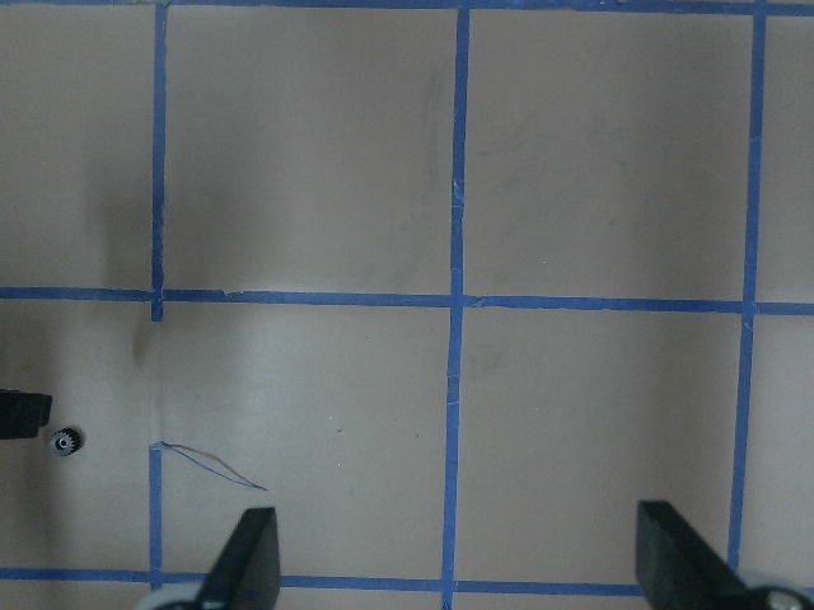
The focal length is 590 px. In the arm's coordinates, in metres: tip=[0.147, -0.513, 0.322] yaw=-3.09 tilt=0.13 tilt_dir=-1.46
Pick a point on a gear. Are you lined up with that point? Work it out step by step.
Gear: pixel (66, 441)
Going straight down, the gripper lands at: (429, 381)
Error right in the picture ≈ -0.300 m
Error up in the picture ≈ -0.042 m
Picture right, in the arm's axes = (cos(yaw), sin(yaw)) = (cos(-3.09), sin(-3.09)) = (-0.999, -0.052)
Picture up, in the arm's axes = (-sin(yaw), cos(yaw)) = (0.052, -0.999)
Move = error right × picture right + error up × picture up = -0.300 × (-0.999, -0.052) + (-0.042) × (0.052, -0.999) = (0.298, 0.058) m
Goal = tip + move = (0.147, -0.513) + (0.298, 0.058) = (0.445, -0.455) m
Length of the move = √(0.298² + 0.058²) = 0.304 m
Lined up (within 0.02 m)? 0.304 ≥ 0.02, so no
